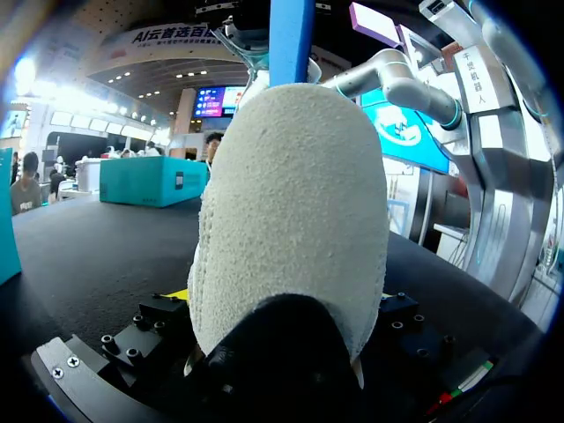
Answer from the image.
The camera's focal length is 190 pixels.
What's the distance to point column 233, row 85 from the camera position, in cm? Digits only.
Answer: 536.3
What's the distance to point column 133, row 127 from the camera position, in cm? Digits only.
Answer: 437.7
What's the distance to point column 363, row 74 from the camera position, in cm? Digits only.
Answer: 37.1
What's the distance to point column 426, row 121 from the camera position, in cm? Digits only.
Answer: 124.3
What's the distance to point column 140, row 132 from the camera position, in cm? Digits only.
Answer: 470.8
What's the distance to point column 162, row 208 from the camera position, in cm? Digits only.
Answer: 42.7
